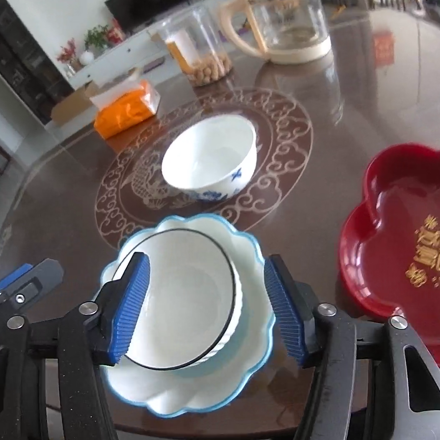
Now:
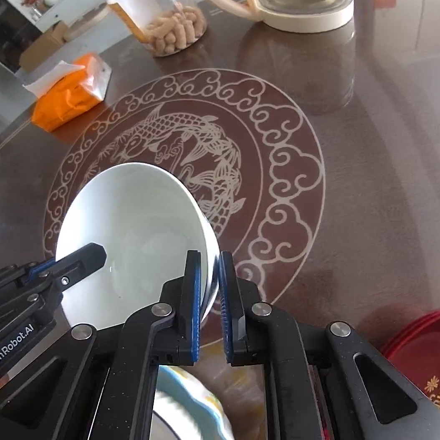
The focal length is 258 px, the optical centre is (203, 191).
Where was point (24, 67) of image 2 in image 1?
[55, 119]
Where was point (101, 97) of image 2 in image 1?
[154, 111]
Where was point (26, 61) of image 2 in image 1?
[57, 115]
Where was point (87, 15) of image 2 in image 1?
[117, 78]
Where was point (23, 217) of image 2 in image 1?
[74, 196]
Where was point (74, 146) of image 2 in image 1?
[130, 143]
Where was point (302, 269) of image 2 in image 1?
[304, 173]
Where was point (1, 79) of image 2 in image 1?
[30, 132]
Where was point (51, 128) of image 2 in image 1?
[108, 135]
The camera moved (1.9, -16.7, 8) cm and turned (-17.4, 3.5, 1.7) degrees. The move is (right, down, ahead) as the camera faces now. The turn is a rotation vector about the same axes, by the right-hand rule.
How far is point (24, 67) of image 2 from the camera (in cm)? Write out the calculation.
In image 1: (55, 119)
Lens distortion: too large to triangulate
Depth by eye ≈ 214.9 cm
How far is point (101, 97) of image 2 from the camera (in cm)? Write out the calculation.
In image 1: (154, 111)
Lens distortion: too large to triangulate
Depth by eye ≈ 36.3 cm
